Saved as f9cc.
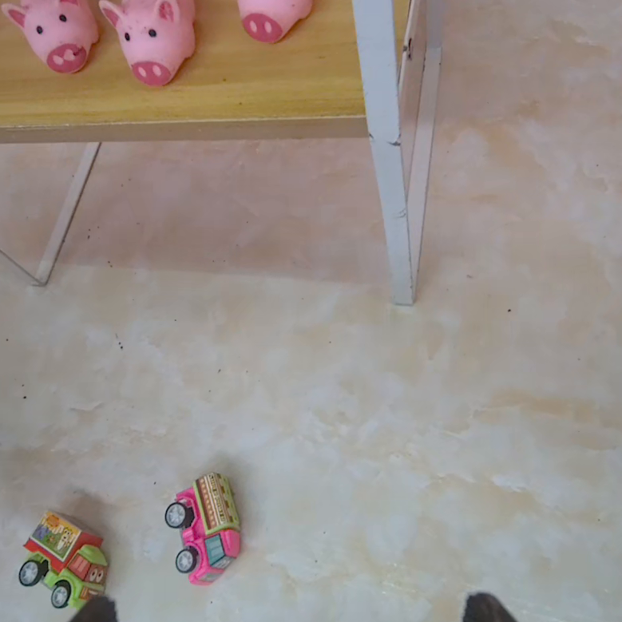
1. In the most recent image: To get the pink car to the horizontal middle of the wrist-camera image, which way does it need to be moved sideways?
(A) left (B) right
(B) right
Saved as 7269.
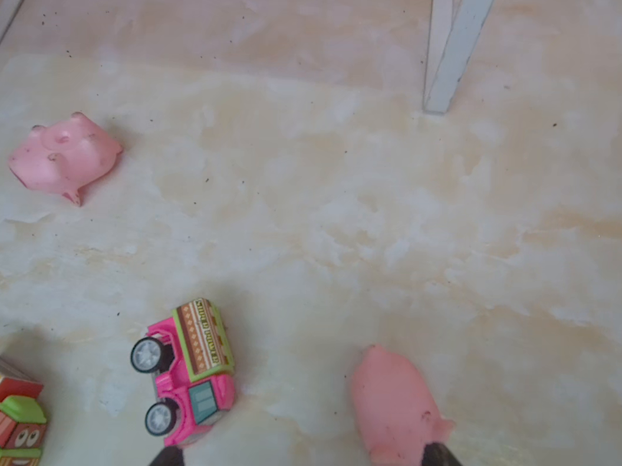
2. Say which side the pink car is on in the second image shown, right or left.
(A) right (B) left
(B) left
